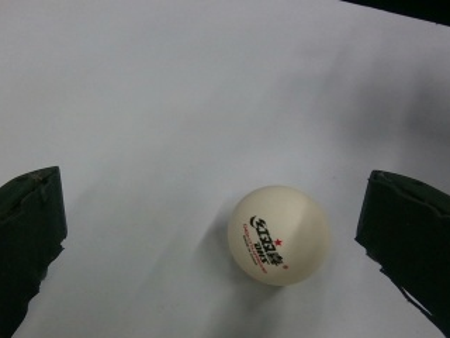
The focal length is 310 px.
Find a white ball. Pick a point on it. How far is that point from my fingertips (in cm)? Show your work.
Where the fingertips would meet: pixel (208, 190), depth ≈ 11.4 cm
White ball: pixel (279, 230), depth ≈ 10.8 cm
Forward = object depth - fingertip depth = 10.8 - 11.4 = -0.6 cm
Right of the fingertips ≈ 2.4 cm
Down from the fingertips ≈ 1.4 cm
Distance = sqrt(forward^2 + right^2 + down^2) = sqrt((-0.6)^2 + 2.4^2 + 1.4^2) = 2.8 cm
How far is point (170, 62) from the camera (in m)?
0.229
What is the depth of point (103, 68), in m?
0.222
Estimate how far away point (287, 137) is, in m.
0.188
